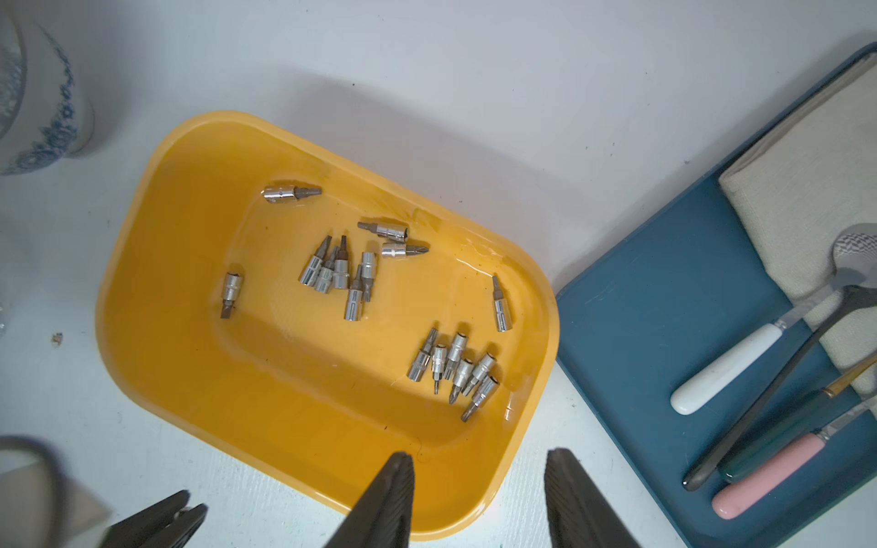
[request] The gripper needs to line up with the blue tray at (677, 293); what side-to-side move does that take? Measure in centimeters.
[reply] Right by 16.1 centimeters
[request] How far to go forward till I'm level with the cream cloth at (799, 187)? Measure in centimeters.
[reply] ~14.4 centimeters
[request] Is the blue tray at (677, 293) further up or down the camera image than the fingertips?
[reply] Up
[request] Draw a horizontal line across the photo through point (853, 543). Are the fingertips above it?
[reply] Yep
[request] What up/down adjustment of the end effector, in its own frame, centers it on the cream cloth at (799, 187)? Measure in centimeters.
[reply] Up by 5.1 centimeters
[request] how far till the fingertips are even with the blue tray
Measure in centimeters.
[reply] ~13.6 centimeters
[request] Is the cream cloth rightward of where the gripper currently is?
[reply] Yep
